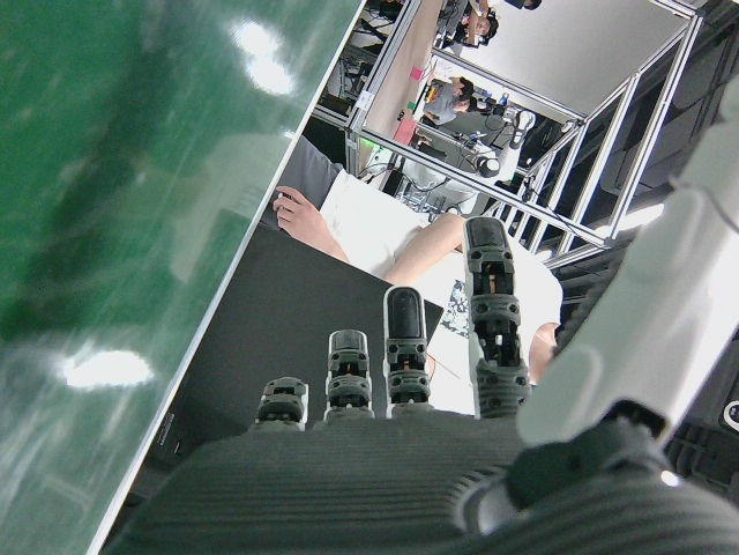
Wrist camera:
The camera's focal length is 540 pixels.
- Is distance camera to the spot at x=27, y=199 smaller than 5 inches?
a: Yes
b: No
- a
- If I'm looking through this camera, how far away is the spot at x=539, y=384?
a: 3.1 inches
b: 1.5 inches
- a
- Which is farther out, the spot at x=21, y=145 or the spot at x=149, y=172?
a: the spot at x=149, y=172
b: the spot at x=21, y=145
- a
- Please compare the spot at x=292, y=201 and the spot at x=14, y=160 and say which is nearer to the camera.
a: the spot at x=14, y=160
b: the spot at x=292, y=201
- a
